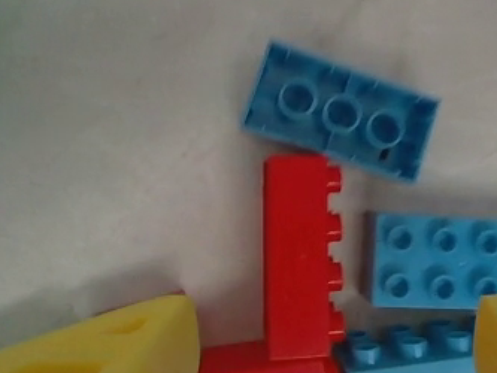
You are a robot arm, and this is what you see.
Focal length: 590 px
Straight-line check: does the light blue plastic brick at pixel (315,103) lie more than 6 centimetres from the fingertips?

Yep.

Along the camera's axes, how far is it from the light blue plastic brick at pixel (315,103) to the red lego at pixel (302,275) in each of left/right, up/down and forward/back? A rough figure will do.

Left 0 centimetres, down 5 centimetres and back 2 centimetres.

